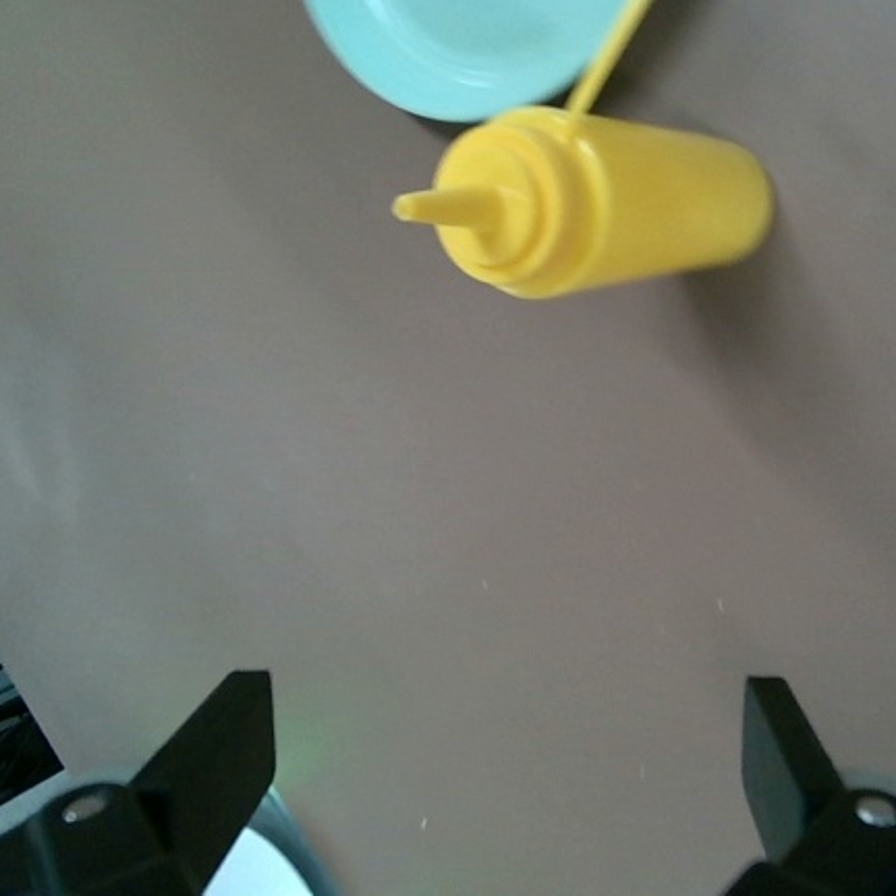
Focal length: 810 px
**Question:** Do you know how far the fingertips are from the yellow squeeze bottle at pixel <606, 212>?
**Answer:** 112 millimetres from the fingertips.

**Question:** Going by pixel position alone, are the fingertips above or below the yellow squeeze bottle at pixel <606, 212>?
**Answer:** The fingertips appear below the yellow squeeze bottle at pixel <606, 212> in the picture.

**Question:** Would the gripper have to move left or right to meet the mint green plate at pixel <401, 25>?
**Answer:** Left!

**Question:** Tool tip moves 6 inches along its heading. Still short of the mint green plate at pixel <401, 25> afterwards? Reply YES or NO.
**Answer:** YES

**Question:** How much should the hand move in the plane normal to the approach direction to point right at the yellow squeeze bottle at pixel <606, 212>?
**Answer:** It's 20 millimetres to the right and 101 millimetres up.

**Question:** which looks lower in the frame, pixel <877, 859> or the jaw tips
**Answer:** Pixel <877, 859> is lower in the frame.

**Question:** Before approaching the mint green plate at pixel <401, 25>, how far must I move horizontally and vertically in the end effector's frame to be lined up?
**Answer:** To center the mint green plate at pixel <401, 25> on the tool axis, the gripper moves 63 millimetres to the left and 206 millimetres up.

